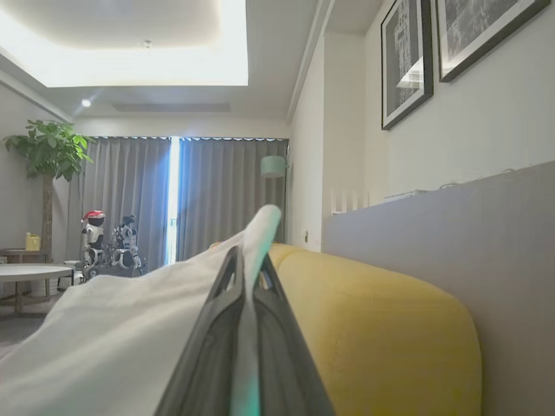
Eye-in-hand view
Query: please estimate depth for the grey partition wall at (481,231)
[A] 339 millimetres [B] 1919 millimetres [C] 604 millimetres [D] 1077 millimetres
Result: C
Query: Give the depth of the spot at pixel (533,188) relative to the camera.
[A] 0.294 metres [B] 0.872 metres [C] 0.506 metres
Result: C
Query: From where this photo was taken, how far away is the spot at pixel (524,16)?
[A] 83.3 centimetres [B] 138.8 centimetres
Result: A
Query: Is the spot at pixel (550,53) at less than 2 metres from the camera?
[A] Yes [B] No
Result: A
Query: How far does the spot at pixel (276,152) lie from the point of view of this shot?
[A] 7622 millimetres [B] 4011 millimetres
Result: B
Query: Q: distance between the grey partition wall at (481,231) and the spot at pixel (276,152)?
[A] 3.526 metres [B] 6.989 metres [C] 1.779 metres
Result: A
